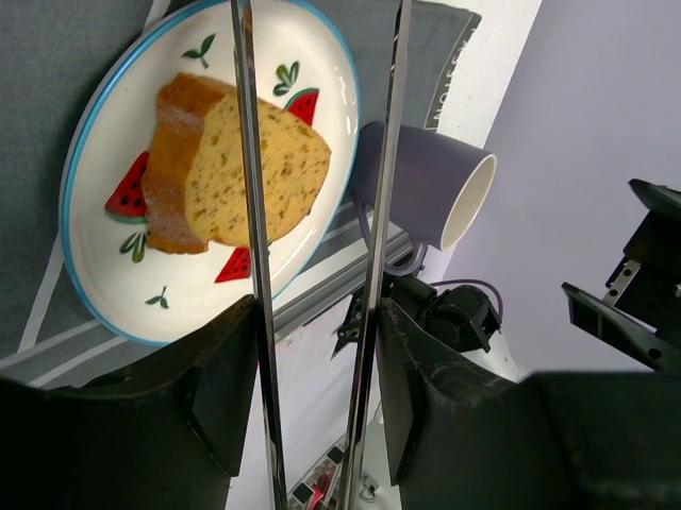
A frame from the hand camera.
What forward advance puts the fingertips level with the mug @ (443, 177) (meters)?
Around 0.153 meters to go.
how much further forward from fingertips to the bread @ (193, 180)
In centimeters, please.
Around 6.5 centimeters to go.
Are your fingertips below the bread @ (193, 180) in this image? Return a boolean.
True.
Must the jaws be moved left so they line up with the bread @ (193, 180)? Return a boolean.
true
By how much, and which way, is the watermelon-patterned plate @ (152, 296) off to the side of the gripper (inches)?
Roughly 3.8 inches to the left for the watermelon-patterned plate @ (152, 296).
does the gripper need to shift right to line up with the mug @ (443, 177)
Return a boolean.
true
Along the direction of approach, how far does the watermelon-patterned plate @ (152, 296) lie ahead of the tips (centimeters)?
5.0 centimeters more.
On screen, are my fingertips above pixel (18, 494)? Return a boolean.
True.
